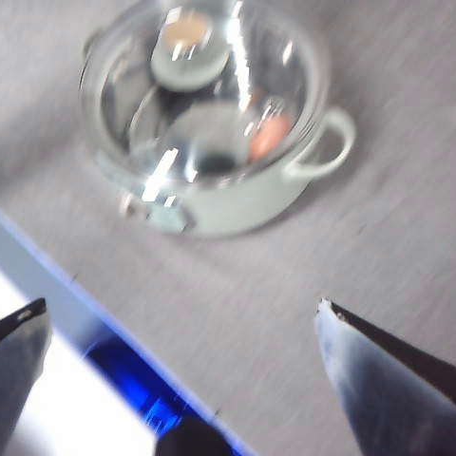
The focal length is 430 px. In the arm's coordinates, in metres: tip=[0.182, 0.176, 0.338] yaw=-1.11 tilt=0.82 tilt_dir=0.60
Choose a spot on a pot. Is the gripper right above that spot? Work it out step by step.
Pot: at (216, 123)
Where the gripper would land: (228, 391)
Error right in the picture ≈ -0.003 m
Error up in the picture ≈ 0.312 m
Picture right, in the arm's axes = (cos(yaw), sin(yaw)) = (cos(-1.11), sin(-1.11)) = (0.445, -0.896)
Picture up, in the arm's axes = (-sin(yaw), cos(yaw)) = (0.896, 0.445)
Move = error right × picture right + error up × picture up = -0.003 × (0.445, -0.896) + 0.312 × (0.896, 0.445) = (0.278, 0.142) m
Goal = tip + move = (0.182, 0.176) + (0.278, 0.142) = (0.460, 0.318) m
Distance to move = √(0.278² + 0.142²) = 0.312 m
Lined up (within 0.02 m)? 0.312 ≥ 0.02, so no
